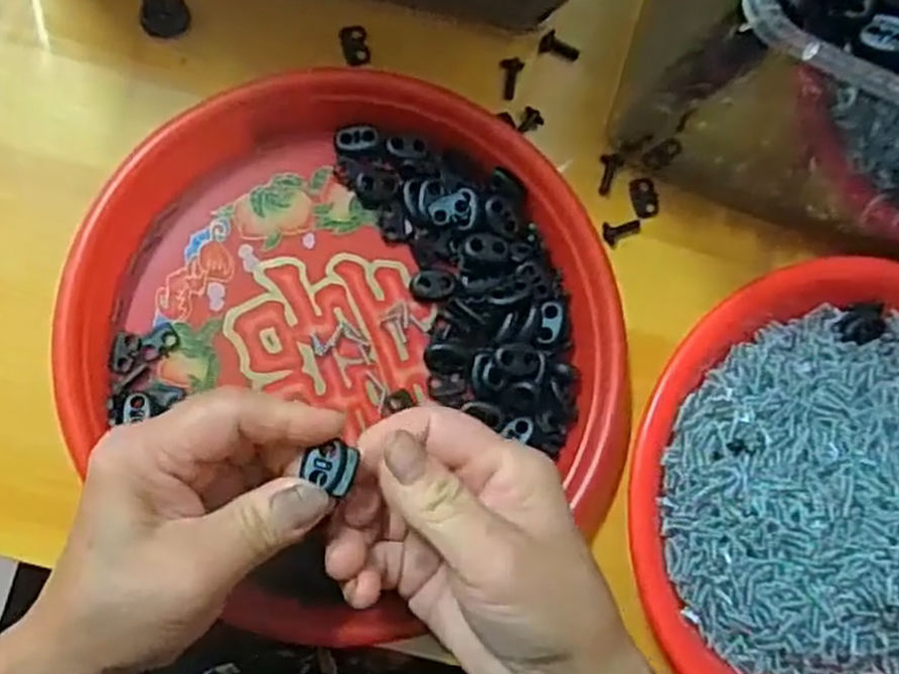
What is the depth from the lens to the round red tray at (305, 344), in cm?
34.9
